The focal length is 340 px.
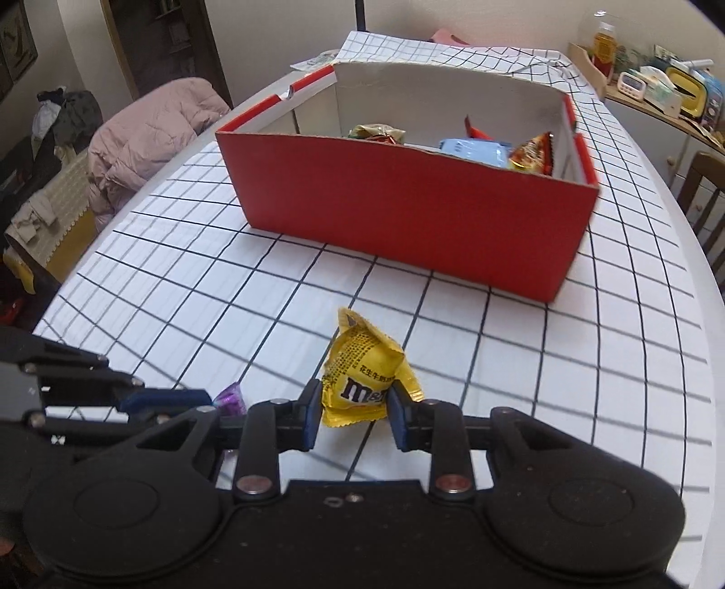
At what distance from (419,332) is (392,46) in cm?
87.2

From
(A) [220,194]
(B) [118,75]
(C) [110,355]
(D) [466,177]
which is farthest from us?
(B) [118,75]

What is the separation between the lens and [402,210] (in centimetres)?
21.8

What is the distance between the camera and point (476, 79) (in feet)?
0.939

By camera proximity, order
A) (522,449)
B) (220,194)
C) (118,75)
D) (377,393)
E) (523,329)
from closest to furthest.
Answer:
(522,449), (377,393), (523,329), (220,194), (118,75)

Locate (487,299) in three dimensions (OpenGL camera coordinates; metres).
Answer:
(0.097, 0.006, -0.238)

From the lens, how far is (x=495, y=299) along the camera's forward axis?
0.777 feet

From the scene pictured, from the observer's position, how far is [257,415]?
89 millimetres

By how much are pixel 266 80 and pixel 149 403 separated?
1.317m

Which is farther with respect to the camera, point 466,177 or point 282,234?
point 282,234

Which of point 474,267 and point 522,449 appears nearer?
point 522,449

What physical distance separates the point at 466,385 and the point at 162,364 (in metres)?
0.224

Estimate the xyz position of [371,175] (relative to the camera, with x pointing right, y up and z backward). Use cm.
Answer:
(0.9, 8.4, -20.3)

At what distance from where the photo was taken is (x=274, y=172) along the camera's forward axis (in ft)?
0.782

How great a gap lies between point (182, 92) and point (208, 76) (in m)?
1.955

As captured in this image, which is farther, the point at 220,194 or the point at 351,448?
the point at 220,194

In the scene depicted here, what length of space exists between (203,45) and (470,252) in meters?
2.996

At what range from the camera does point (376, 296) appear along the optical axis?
251 mm

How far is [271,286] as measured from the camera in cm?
26.7

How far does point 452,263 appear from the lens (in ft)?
0.789

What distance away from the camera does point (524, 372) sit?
0.201 m

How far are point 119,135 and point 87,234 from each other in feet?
2.933

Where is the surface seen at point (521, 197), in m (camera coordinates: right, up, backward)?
(0.093, 0.062, -0.167)
